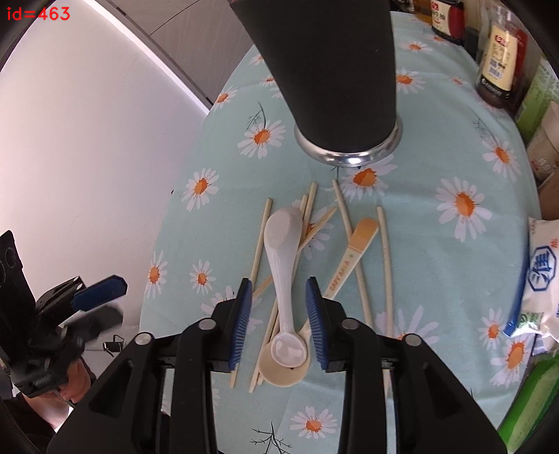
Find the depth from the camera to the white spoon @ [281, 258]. 16.3 centimetres
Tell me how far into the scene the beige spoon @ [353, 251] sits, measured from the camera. 15.6 centimetres
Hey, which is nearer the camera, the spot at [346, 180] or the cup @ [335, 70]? the cup @ [335, 70]
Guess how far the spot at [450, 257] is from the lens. 13.0 centimetres
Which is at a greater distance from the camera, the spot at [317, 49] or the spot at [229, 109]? the spot at [229, 109]
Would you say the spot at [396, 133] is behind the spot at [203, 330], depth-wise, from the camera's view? yes
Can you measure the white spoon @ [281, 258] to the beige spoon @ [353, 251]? 5.5 centimetres
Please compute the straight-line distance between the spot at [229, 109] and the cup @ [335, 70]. 23.6 centimetres
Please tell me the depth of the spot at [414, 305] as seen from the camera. 13.3 centimetres
